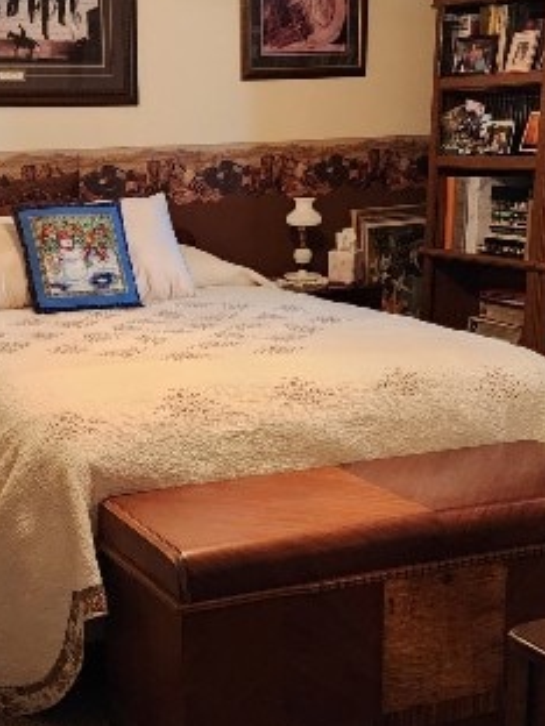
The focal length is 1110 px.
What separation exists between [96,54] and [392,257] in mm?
1599

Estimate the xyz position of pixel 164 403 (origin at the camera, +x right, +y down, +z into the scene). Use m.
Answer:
(-0.26, 0.10, 2.60)

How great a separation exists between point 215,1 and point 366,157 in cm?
98

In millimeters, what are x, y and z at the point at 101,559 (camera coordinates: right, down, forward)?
(-370, 426, 2351)

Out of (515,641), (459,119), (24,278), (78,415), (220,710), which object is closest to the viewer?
(515,641)

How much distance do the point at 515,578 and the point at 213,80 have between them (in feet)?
10.0

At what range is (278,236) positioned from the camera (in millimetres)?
5043

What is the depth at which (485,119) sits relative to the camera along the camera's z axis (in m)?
4.80

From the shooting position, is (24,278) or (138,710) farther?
(24,278)

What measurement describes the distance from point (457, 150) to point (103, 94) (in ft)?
4.95

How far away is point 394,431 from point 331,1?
2.89 meters

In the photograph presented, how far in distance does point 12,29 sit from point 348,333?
2029 millimetres

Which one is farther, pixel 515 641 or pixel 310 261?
pixel 310 261

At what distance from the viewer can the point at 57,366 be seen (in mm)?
2879

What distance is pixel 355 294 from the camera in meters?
4.80

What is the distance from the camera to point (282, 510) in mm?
2275

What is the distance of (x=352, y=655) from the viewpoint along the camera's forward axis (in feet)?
7.30

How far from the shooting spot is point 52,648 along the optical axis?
7.72 ft

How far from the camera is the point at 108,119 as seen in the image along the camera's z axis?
4.64m

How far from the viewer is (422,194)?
17.6 ft

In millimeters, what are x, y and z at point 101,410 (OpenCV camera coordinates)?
(-393, 111, 2520)

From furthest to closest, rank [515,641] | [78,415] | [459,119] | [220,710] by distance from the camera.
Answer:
[459,119]
[78,415]
[220,710]
[515,641]

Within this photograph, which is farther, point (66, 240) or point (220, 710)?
point (66, 240)
